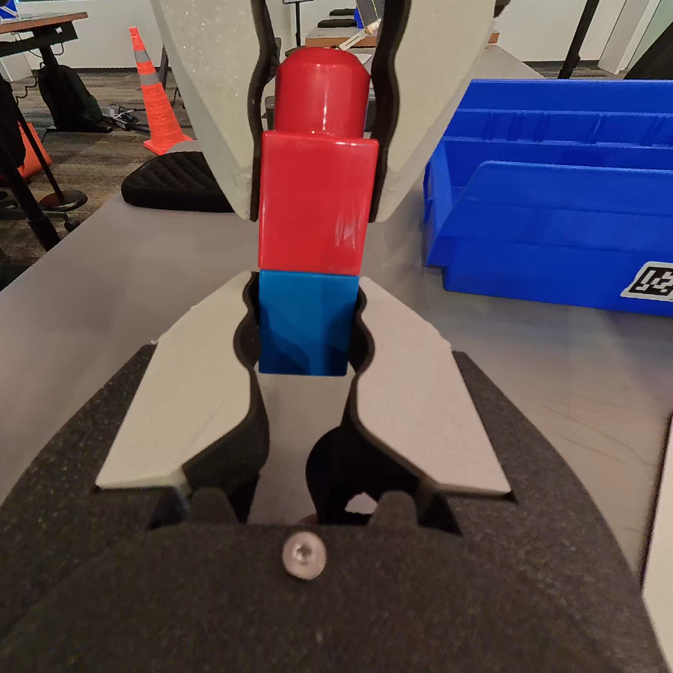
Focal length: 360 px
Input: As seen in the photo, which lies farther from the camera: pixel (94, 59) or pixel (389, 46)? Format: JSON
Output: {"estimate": "pixel (94, 59)"}
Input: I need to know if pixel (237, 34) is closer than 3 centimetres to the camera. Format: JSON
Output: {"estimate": false}
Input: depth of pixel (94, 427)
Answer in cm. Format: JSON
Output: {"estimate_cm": 6.7}
